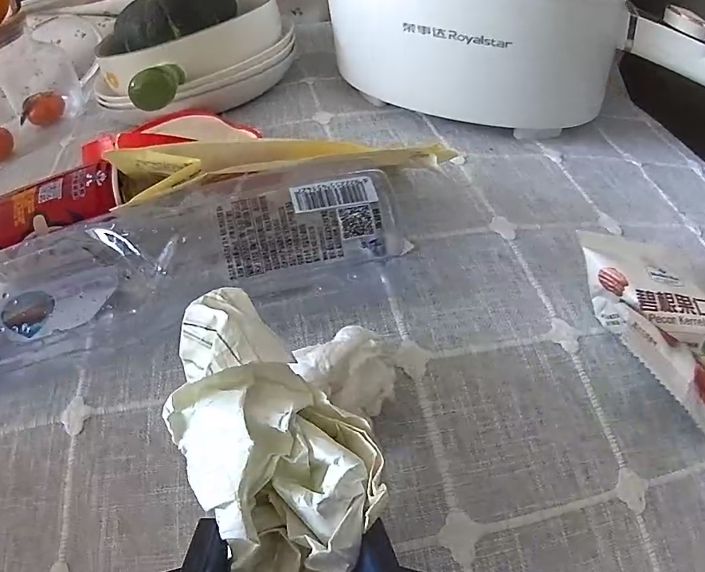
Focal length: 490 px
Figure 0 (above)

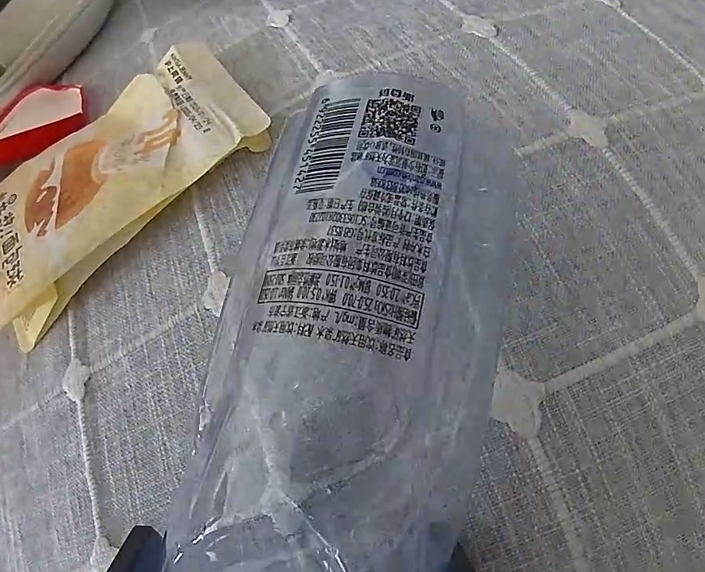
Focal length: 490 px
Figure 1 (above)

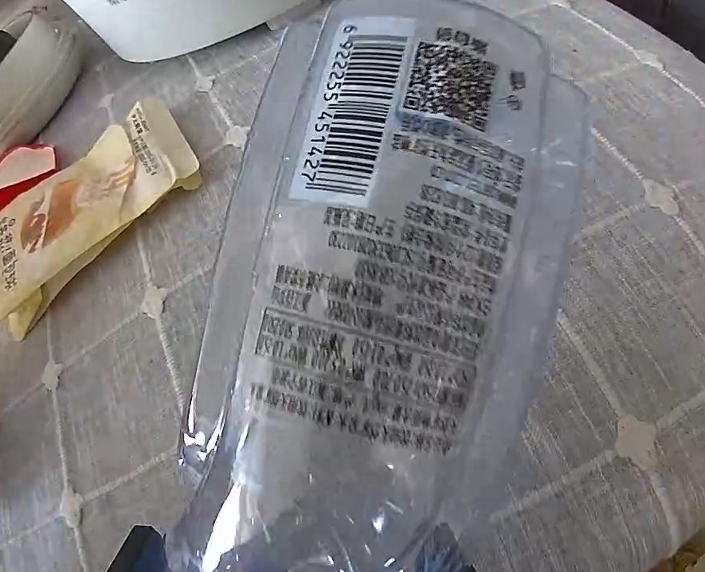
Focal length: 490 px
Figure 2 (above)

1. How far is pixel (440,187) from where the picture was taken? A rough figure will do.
About 83 millimetres from the camera.
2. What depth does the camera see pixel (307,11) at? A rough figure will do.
About 302 millimetres from the camera.
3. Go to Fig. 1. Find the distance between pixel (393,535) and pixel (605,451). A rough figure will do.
approx 62 millimetres
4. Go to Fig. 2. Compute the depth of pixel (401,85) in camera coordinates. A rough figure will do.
84 millimetres, roughly.
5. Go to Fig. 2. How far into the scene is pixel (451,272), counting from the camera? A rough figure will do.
The camera is 83 millimetres from pixel (451,272).
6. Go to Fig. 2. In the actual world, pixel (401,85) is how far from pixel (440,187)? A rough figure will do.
Straight line: 20 millimetres.
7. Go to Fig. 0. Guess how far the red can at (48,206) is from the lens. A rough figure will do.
The depth is 211 millimetres.
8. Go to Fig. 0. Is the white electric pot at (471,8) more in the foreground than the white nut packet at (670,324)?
No
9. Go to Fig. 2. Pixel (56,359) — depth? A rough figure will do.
It's about 217 millimetres away.
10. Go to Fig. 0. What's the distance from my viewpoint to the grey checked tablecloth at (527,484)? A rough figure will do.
Roughly 154 millimetres from the viewpoint.
